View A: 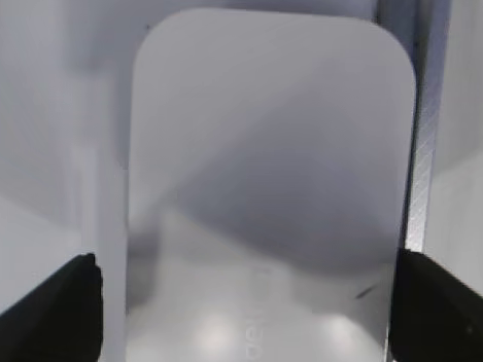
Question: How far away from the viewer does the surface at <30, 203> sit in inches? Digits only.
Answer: 5.9

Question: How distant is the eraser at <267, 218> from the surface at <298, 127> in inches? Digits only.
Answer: 0.9

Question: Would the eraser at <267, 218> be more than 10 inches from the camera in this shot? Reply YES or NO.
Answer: NO

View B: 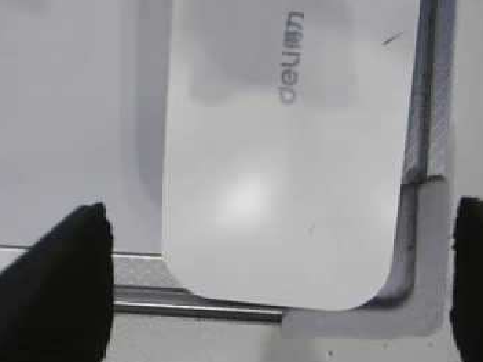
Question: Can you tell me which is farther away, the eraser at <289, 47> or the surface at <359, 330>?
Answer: surface at <359, 330>

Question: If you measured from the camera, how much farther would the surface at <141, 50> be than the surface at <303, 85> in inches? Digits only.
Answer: 1.4

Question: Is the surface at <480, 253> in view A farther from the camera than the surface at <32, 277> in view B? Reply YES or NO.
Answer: YES

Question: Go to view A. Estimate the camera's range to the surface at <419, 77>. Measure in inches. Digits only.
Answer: 5.1

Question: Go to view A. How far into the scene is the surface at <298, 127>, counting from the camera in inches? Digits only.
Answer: 4.4

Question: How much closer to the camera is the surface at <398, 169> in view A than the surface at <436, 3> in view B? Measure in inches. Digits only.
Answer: 2.8

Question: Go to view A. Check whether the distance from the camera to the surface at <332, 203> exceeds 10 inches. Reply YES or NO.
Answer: NO

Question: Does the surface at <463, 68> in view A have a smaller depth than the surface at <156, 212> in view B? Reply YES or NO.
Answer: YES

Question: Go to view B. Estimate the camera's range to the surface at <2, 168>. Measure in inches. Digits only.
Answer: 8.4

